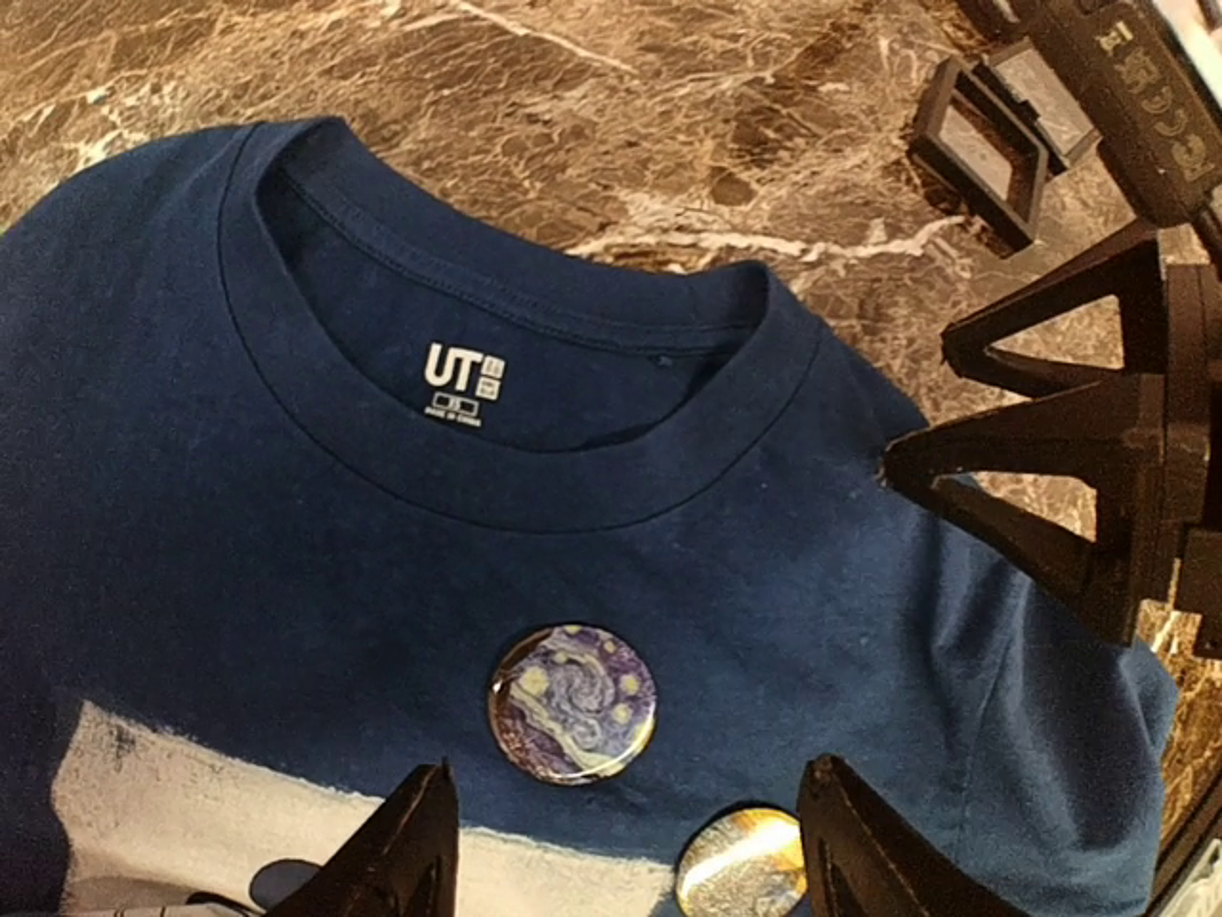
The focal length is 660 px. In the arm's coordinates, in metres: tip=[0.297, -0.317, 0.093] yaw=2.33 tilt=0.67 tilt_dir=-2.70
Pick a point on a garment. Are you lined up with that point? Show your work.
Garment: pixel (273, 572)
Going straight down, the gripper lands at: (544, 723)
Gap right in the picture ≈ -0.072 m
Gap up in the picture ≈ 0.038 m
Picture right, in the arm's axes = (cos(yaw), sin(yaw)) = (cos(2.33), sin(2.33)) = (-0.688, 0.725)
Picture up, in the arm's axes = (-sin(yaw), cos(yaw)) = (-0.725, -0.688)
Move = gap right · picture right + gap up · picture up = -0.072 · (-0.688, 0.725) + 0.038 · (-0.725, -0.688) = (0.022, -0.078) m
New position = tip + move = (0.297, -0.317) + (0.022, -0.078) = (0.319, -0.395) m
Distance to move = √(0.022² + (-0.078)²) = 0.081 m
Lined up (within 0.02 m)? 0.081 ≥ 0.02, so no
